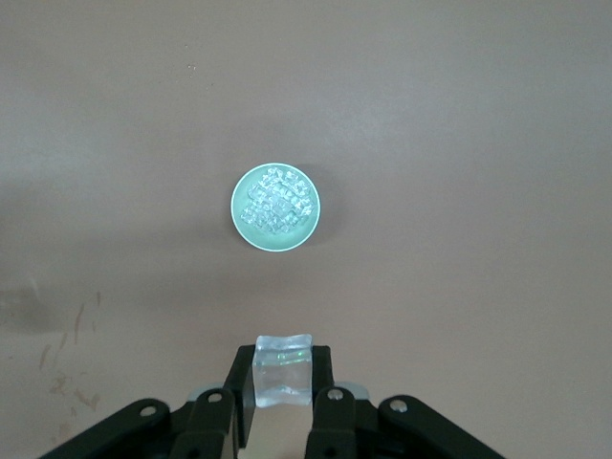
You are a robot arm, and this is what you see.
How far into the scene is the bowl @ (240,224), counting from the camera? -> around 574 millimetres
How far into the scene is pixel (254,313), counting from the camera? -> around 641 millimetres
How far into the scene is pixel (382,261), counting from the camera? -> around 623 millimetres
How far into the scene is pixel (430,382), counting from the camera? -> around 663 millimetres
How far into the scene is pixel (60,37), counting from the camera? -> around 564 millimetres
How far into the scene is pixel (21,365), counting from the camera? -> around 662 millimetres
